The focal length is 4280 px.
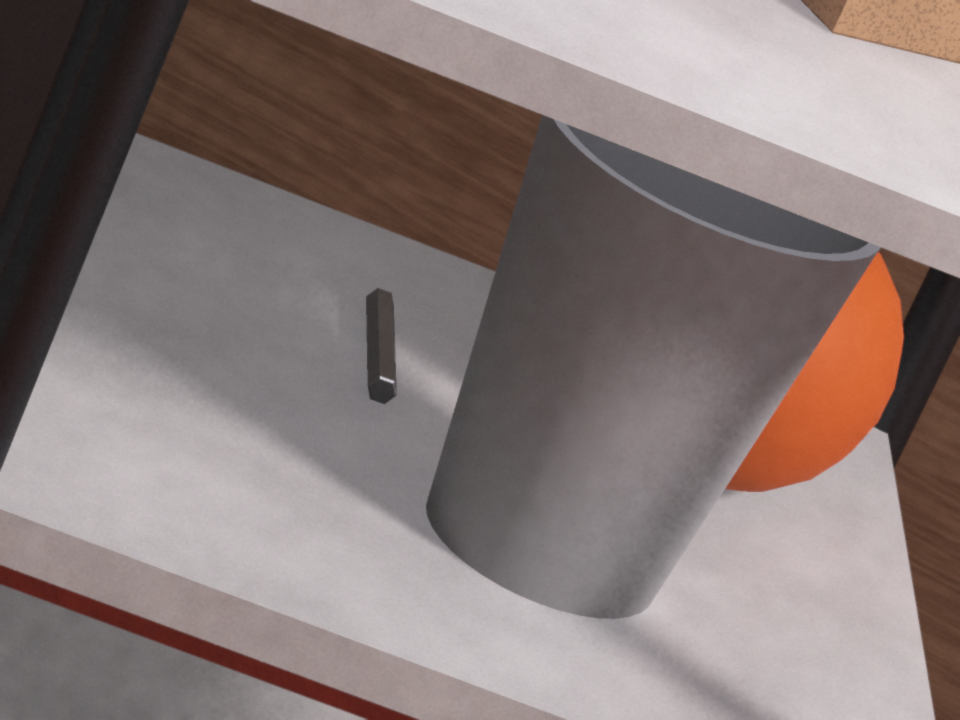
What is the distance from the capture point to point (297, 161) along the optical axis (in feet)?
12.33

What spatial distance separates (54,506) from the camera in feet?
3.05

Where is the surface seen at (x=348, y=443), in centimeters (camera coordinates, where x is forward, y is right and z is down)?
(101.8, -3.1, 2.0)

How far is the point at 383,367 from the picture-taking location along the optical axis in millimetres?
1048

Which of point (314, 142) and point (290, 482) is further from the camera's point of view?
point (314, 142)

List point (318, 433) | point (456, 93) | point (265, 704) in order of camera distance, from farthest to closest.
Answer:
point (456, 93) > point (265, 704) > point (318, 433)

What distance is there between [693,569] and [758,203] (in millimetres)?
92

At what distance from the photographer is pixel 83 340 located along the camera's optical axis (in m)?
1.01

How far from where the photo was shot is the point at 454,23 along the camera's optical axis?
87.2 centimetres

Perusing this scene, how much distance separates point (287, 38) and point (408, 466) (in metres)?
2.73

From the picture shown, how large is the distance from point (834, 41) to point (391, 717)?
2745 millimetres

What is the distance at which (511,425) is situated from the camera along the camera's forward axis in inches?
38.11

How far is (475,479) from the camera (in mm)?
979

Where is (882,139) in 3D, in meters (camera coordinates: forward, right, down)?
(0.912, 0.086, -0.047)

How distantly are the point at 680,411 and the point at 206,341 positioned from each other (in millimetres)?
139

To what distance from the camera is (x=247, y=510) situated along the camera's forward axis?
0.96 metres

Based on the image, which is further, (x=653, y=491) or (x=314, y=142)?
(x=314, y=142)
